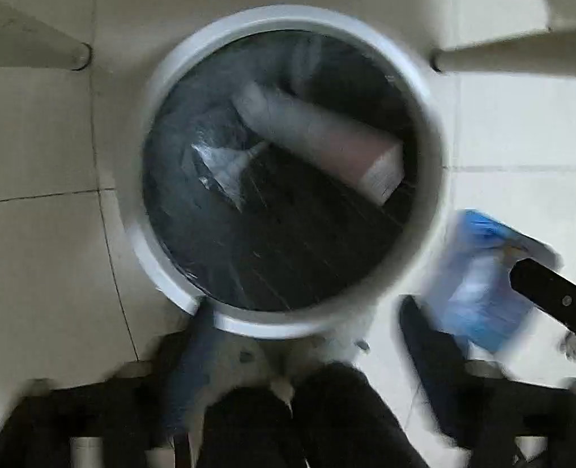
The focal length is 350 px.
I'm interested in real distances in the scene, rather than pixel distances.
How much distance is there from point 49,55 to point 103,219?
26.6 cm

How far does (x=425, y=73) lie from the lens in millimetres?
526

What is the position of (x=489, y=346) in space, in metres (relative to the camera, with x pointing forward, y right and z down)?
(0.197, 0.133, 0.078)

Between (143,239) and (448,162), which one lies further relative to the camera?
(448,162)

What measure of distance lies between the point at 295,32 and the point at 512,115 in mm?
585

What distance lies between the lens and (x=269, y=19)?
0.22 meters

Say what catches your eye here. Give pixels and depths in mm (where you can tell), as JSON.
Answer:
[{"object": "clear plastic scrap", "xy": [223, 164]}, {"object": "wrapper", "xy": [479, 278]}, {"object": "round white trash bin", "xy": [422, 120], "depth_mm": 253}]

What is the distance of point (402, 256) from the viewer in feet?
0.90

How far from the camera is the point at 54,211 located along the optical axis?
47.1 centimetres

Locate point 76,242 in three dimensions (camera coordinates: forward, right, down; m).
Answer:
(0.494, -0.345, 0.020)

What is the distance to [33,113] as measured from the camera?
41.7cm

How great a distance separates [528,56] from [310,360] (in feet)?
1.78

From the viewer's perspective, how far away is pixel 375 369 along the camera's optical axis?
2.334 ft

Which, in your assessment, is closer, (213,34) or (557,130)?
(213,34)

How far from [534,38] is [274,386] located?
2.029 ft

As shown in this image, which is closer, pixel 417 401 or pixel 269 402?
pixel 269 402

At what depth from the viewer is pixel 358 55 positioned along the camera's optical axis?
0.27 m

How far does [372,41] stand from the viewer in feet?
0.77
